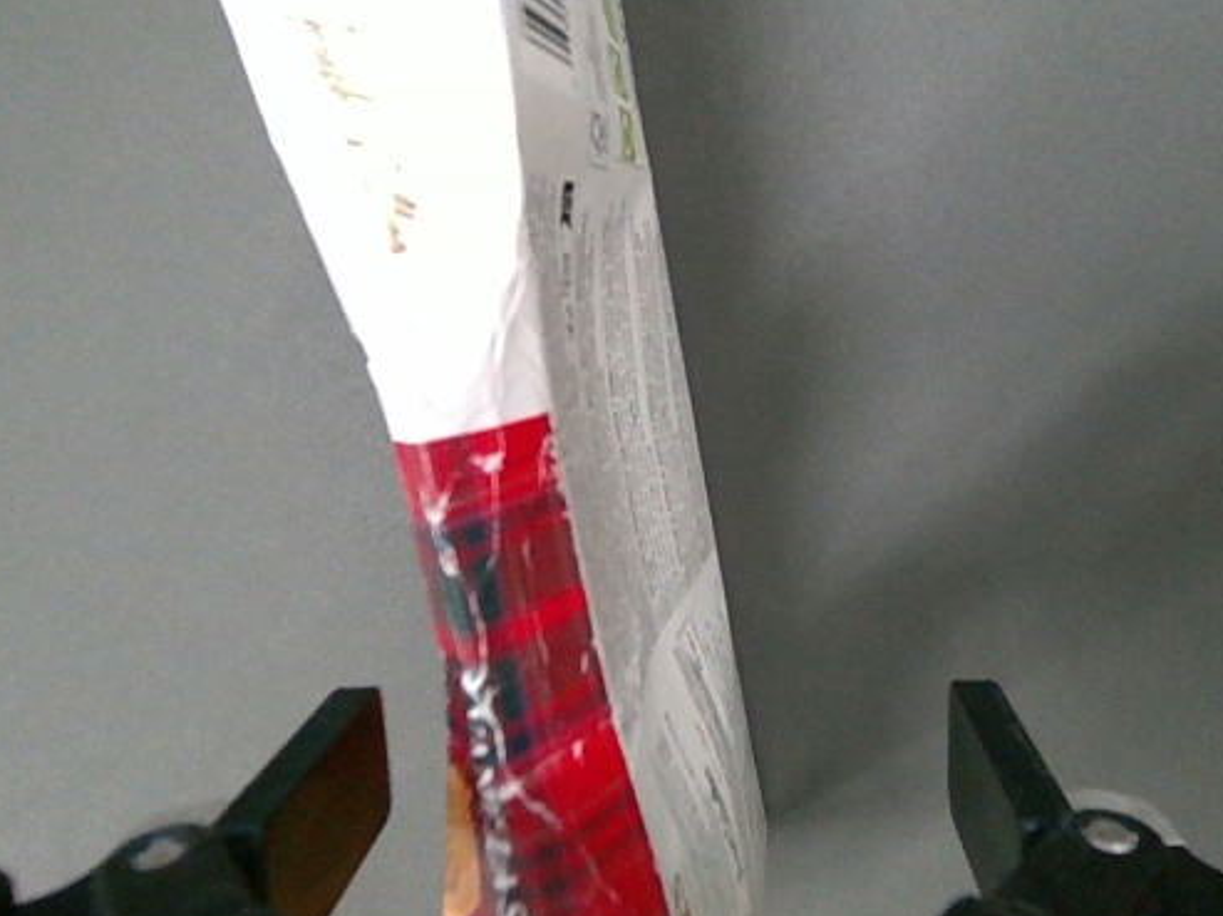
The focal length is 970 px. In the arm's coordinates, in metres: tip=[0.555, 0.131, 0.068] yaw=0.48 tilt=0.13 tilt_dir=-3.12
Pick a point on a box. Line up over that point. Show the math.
Box: at (465, 323)
Spot straight below the gripper: (660, 693)
Offset right in the image ~ -0.013 m
Offset up in the image ~ 0.064 m
Image right, in the arm's axes = (cos(yaw), sin(yaw)) = (cos(0.48), sin(0.48)) = (0.887, 0.462)
Image up, in the arm's axes = (-sin(yaw), cos(yaw)) = (-0.462, 0.887)
Move = offset right * image right + offset up * image up = -0.013 * (0.887, 0.462) + 0.064 * (-0.462, 0.887) = (-0.041, 0.051) m
New position = tip + move = (0.555, 0.131) + (-0.041, 0.051) = (0.514, 0.182) m
Distance to move = sqrt((-0.041)**2 + 0.051**2) = 0.065 m
Already lined up (within 0.02 m)? 0.065 >= 0.02, so no
